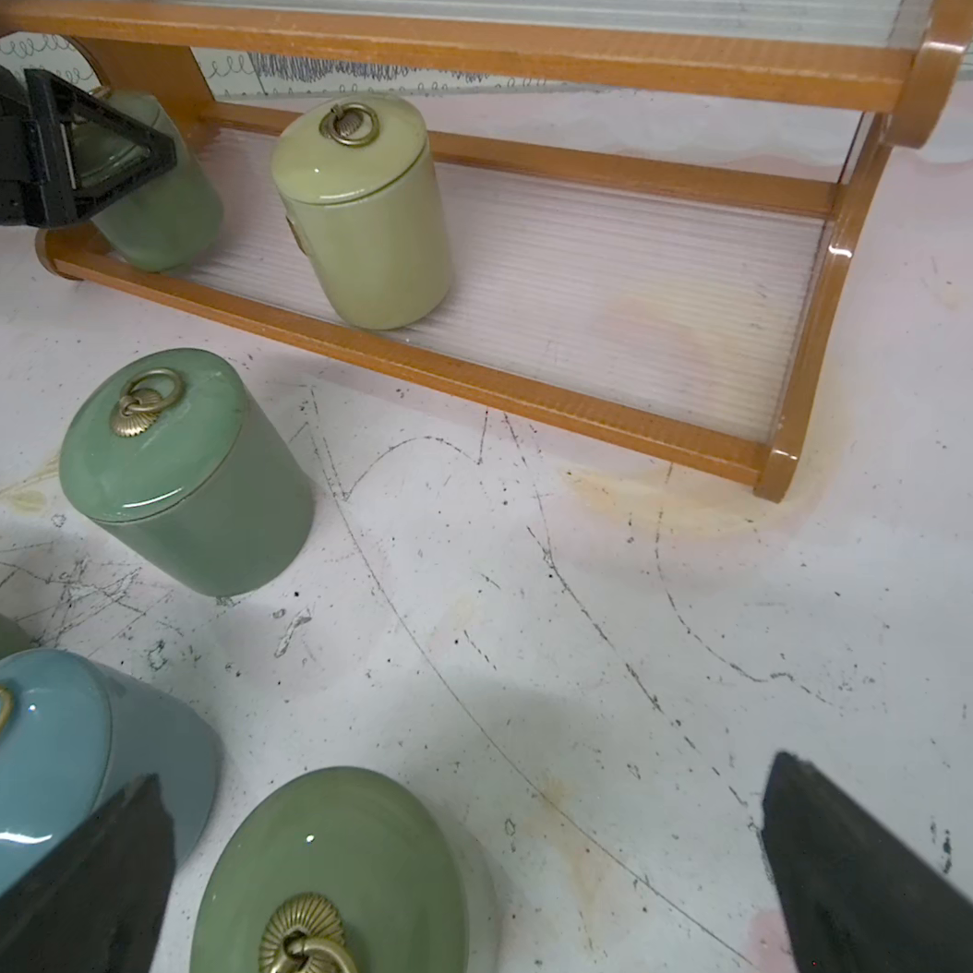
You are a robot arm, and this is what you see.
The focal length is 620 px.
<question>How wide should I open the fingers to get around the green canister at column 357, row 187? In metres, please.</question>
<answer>0.075 metres</answer>
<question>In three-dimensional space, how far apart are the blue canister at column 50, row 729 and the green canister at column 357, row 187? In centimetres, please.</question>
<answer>23.0 centimetres</answer>
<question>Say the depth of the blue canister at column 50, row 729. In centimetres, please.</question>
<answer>19.6 centimetres</answer>
